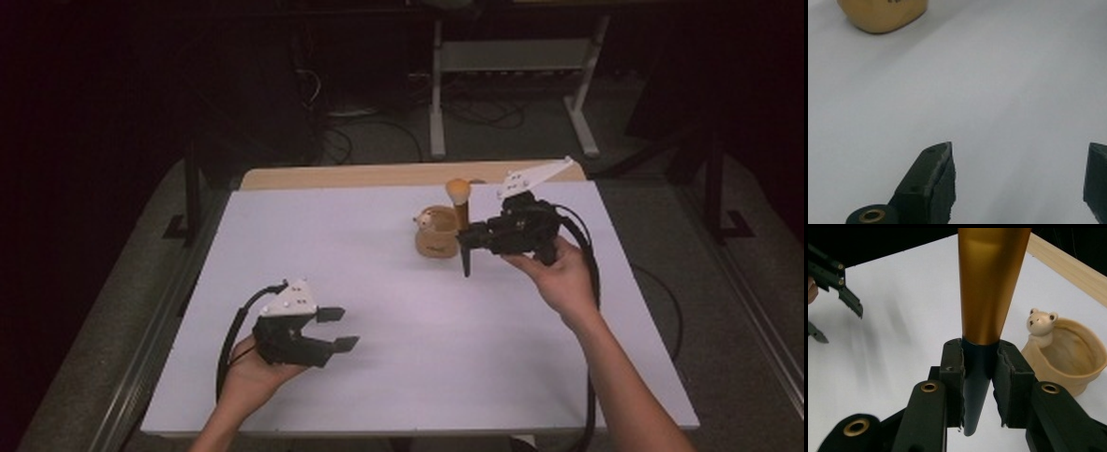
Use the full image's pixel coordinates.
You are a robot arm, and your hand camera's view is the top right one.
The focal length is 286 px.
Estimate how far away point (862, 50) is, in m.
0.26
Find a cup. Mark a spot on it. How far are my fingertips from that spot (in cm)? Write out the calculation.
Where the fingertips would meet: at (1019, 165), depth ≈ 11.4 cm
Cup: at (880, 9), depth ≈ 25.1 cm
Forward = object depth - fingertip depth = 25.1 - 11.4 = 13.7 cm
Right of the fingertips ≈ -11.2 cm
Down from the fingertips ≈ -12.9 cm
Total distance = sqrt(forward^2 + right^2 + down^2) = sqrt(13.7^2 + (-11.2)^2 + (-12.9)^2) = 21.9 cm
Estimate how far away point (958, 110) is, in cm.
22.6
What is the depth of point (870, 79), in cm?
24.1
